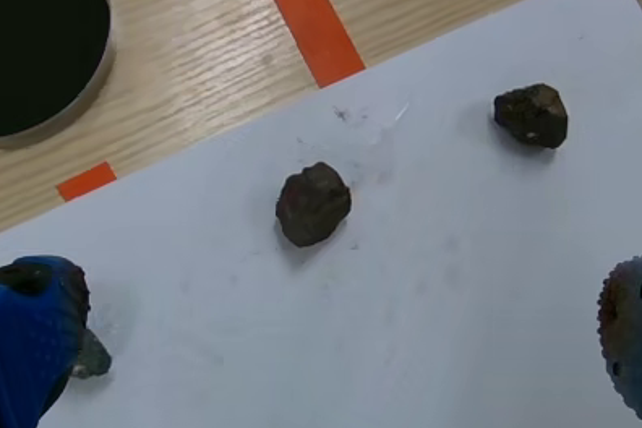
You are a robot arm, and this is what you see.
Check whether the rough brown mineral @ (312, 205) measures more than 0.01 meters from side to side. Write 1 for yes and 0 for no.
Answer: 1
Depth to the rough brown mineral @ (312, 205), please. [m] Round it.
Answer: 0.21 meters
